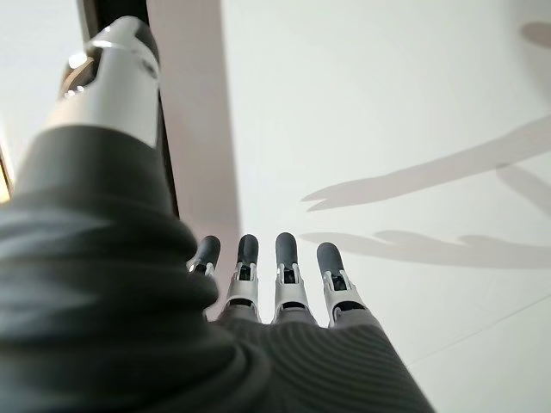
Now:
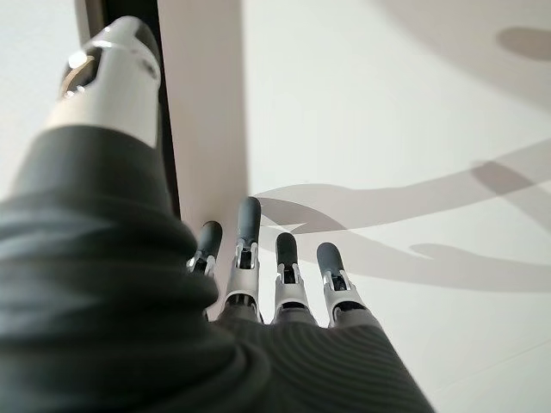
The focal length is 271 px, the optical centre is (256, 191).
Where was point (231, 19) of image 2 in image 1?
[217, 23]
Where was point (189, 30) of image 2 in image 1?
[180, 35]
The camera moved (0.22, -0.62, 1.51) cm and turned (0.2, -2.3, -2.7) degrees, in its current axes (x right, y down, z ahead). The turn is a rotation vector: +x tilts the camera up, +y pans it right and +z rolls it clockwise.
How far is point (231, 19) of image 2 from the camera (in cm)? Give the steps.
Match in image 1: (217, 23)
Lens distortion: too large to triangulate
Estimated depth: about 15.2 cm
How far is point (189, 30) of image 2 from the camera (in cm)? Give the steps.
Match in image 1: (180, 35)
Lens distortion: small
Without the rotation = (180, 35) rotated by (-0.2, 2.3, 2.7) degrees = (199, 35)
Disparity in x = 199 - 189 = 10 px
Pixels from centre = 199 - 256 = -57 px
Depth = (focal length * move right - pixels from centre * move ahead) / disparity = (271 * 0.22 - (-57) * 1.51) / 10 = (59.62 - (-86.07)) / 10 = 145.69 / 10 = 14.6 cm
